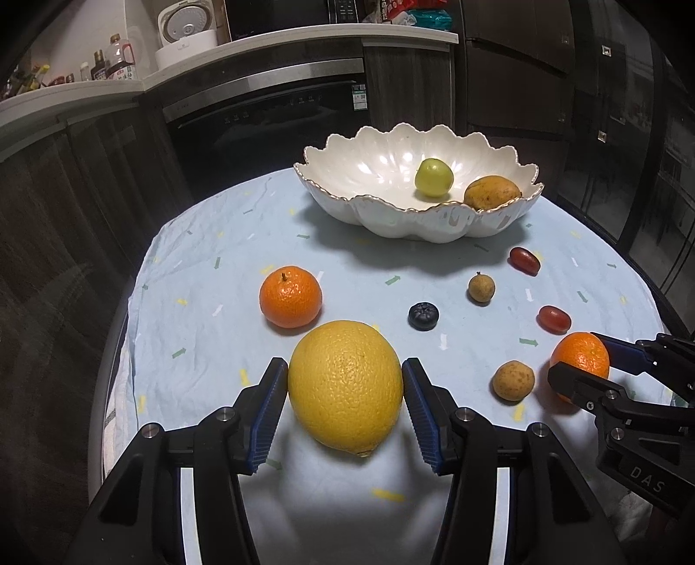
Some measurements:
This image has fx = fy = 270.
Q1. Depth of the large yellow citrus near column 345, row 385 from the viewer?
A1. 10 cm

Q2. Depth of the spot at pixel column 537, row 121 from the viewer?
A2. 70 cm

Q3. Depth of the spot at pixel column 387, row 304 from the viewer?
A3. 21 cm

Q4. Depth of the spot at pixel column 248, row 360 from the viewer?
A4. 18 cm

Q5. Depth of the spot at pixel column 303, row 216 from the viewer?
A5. 31 cm

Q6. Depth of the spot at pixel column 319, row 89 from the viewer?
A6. 59 cm

